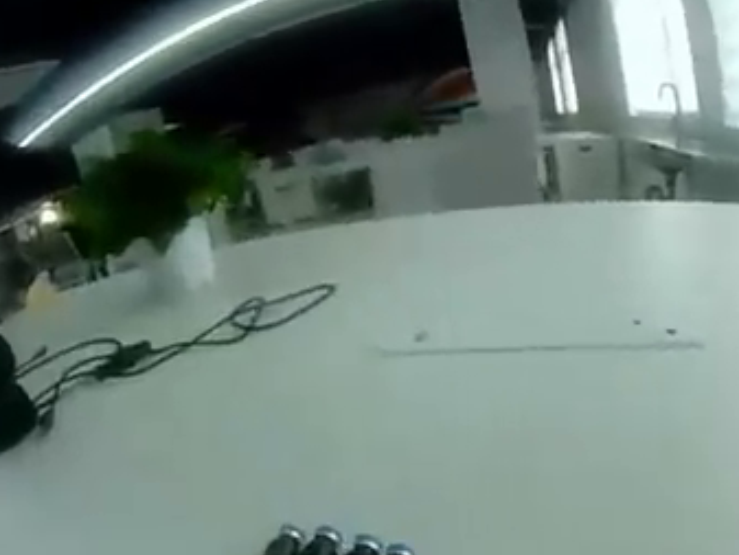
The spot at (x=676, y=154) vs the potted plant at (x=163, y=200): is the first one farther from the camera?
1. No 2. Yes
2.

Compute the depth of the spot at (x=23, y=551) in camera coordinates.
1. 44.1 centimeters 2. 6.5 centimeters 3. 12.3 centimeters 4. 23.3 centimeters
4.

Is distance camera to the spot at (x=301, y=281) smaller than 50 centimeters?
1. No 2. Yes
1.

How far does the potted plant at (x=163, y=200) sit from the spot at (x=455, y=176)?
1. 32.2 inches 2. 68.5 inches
1.

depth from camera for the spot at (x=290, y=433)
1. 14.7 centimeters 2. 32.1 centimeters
2.

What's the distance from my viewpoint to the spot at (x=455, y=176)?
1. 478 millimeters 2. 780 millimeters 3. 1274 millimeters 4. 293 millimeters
3.

